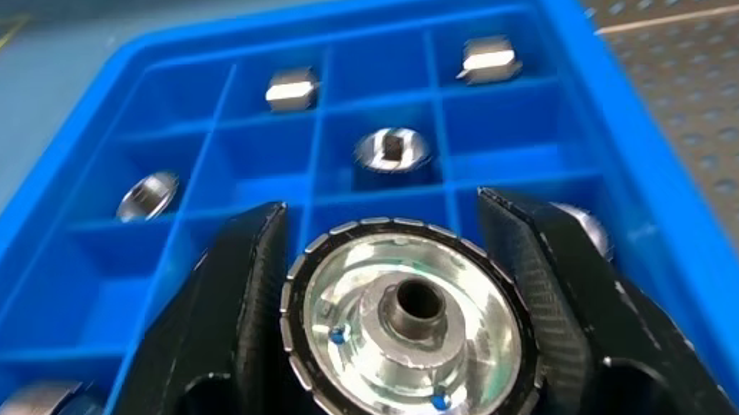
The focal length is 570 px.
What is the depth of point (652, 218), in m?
0.147
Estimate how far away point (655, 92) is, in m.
0.263
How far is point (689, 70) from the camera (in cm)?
27.2
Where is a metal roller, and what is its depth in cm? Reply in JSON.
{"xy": [406, 329], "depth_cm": 7.5}
